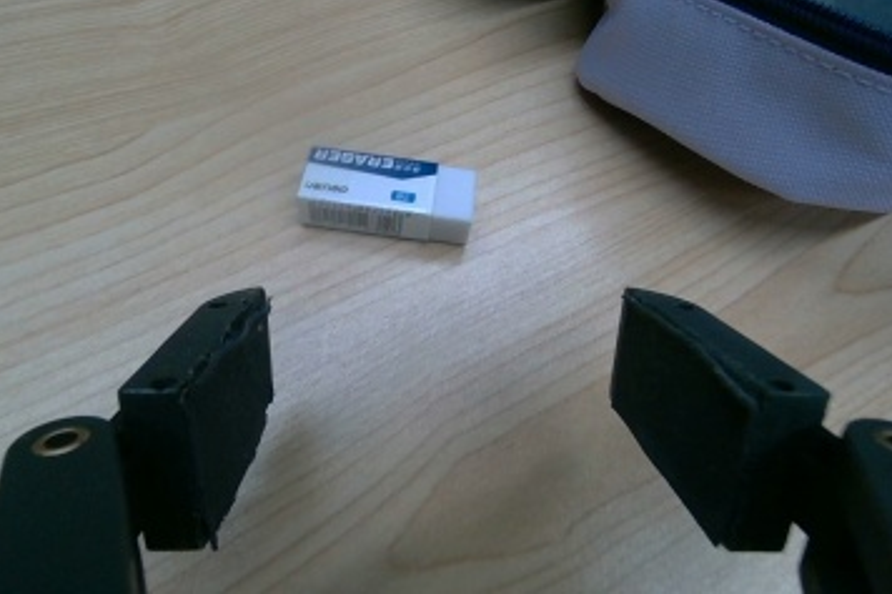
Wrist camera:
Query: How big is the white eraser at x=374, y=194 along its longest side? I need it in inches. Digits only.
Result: 1.6
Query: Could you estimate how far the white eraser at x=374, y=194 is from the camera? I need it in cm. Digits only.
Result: 13.2
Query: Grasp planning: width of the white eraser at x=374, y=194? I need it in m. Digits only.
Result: 0.020
